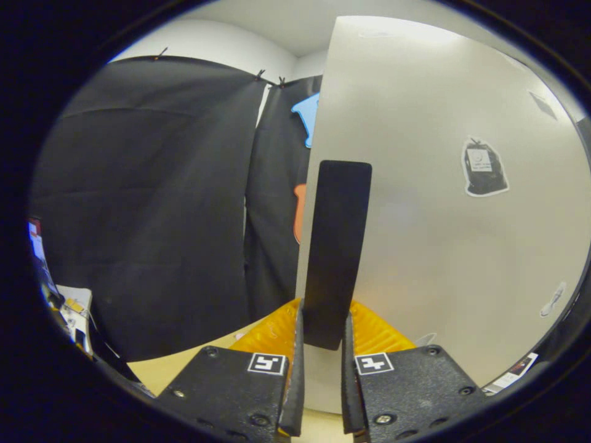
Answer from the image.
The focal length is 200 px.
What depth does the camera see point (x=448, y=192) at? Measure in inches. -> 4.7 in.
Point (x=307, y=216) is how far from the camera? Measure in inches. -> 6.4 in.
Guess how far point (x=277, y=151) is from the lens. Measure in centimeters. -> 61.3 cm.
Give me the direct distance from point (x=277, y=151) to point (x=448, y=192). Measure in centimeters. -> 57.4 cm.
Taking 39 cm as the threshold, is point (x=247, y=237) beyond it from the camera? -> Yes.
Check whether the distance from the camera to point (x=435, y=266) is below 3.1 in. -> No.
